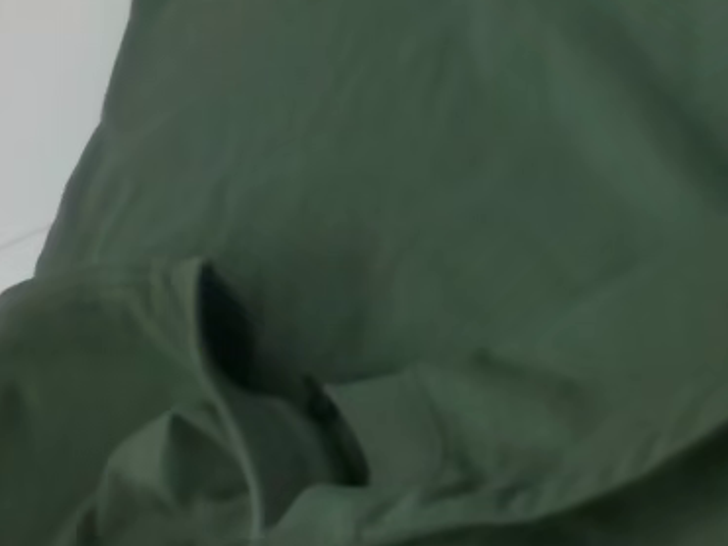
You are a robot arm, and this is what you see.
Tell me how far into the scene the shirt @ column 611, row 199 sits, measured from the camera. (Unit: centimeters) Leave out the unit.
31.9
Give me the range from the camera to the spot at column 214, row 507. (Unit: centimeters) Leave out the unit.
37.8
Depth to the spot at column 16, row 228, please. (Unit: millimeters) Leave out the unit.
634
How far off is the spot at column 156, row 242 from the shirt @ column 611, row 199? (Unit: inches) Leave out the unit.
9.4
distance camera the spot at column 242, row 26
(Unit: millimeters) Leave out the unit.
542
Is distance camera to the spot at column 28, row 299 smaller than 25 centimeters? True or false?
False.
